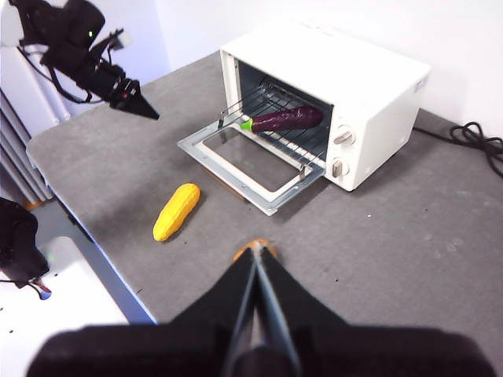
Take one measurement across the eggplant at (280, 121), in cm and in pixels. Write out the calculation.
True size ≈ 16.1 cm
Edges: (243, 129), (321, 113)
Size in pixels = sqrt((321 - 243)^2 + (129 - 113)^2) = 80 px
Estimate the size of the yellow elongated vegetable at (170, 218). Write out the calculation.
True size ≈ 13.1 cm
Edges: (156, 239), (195, 184)
Size in pixels = sqrt((195 - 156)^2 + (239 - 184)^2) = 67 px
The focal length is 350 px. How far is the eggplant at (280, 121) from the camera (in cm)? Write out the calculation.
Depth = focal length * true size / size in pixels = 350 * 16.1 / 80 = 70.4 cm
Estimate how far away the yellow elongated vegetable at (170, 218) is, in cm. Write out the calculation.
Depth = focal length * true size / size in pixels = 350 * 13.1 / 67 = 68.4 cm
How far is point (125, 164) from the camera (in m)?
0.801
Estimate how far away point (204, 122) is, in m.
0.890
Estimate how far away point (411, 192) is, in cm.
71.2
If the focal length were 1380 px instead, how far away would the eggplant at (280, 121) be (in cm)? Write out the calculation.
Depth = focal length * true size / size in pixels = 1380 * 16.1 / 80 = 277.7 cm
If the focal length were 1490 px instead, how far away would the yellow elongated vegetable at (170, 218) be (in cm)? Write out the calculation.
Depth = focal length * true size / size in pixels = 1490 * 13.1 / 67 = 291.3 cm
